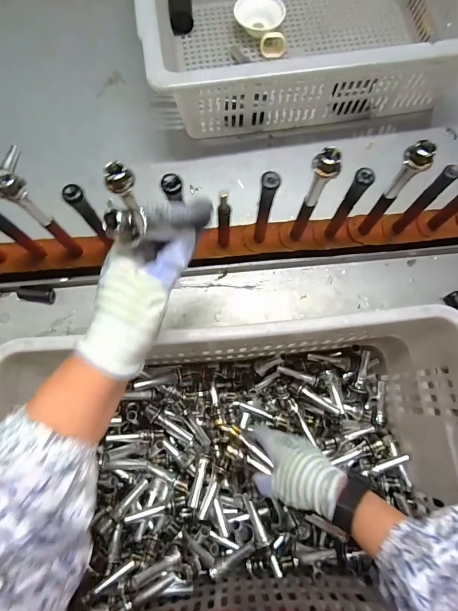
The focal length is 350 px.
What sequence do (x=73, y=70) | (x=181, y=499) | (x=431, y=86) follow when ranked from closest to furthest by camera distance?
(x=181, y=499) → (x=431, y=86) → (x=73, y=70)

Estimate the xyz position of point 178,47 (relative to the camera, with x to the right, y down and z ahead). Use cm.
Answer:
(-9.3, -47.1, 63.7)

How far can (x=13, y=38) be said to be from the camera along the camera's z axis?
25.08 inches

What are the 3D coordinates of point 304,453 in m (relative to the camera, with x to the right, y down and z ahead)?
(0.095, 0.187, 0.440)

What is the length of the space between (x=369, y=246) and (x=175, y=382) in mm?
352

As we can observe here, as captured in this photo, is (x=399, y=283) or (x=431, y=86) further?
(x=431, y=86)

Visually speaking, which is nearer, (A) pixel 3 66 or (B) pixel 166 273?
(B) pixel 166 273

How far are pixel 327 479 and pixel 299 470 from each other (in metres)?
0.04

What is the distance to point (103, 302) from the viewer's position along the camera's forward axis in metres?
0.26

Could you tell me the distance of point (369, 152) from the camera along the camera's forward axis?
0.58 metres

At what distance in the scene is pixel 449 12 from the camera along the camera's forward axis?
581mm

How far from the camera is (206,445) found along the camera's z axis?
528 mm

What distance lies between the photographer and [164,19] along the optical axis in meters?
0.61

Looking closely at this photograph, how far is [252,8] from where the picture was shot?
62.0 centimetres

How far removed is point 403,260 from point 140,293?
42.2 cm

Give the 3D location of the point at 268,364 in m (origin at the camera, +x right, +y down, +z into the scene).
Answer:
(0.065, 0.097, 0.575)

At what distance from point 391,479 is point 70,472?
0.45 meters

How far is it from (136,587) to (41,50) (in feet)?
2.82

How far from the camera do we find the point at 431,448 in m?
0.46

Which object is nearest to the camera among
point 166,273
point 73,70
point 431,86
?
point 166,273

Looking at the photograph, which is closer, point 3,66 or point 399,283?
point 399,283

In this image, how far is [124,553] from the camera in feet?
1.62
